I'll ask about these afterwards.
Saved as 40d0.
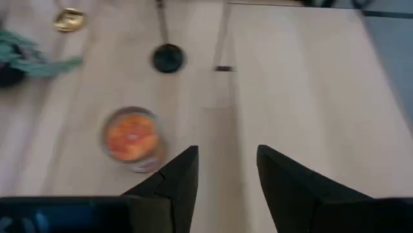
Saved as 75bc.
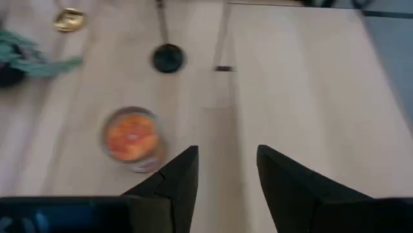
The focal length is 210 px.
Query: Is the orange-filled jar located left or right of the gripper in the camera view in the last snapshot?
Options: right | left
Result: left
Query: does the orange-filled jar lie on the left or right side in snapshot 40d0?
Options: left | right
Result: left
